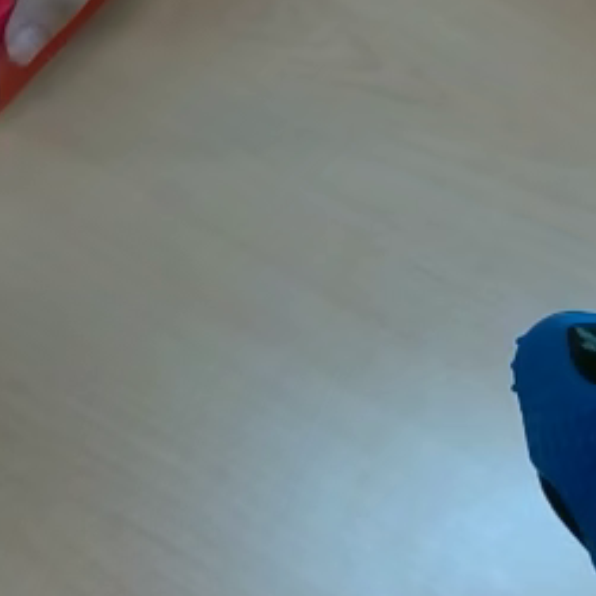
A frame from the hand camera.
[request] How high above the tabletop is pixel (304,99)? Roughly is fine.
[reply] Roughly 0 centimeters
